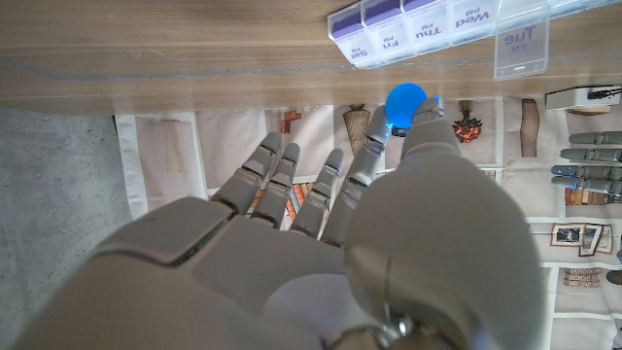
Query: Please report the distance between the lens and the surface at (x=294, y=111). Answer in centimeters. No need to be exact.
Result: 58
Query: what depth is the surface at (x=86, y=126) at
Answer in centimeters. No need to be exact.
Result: 56
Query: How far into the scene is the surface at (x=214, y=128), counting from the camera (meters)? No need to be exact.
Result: 0.58
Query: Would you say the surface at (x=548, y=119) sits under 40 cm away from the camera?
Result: No
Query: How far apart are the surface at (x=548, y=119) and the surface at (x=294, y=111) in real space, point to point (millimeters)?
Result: 753
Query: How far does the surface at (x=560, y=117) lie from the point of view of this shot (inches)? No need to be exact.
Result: 26
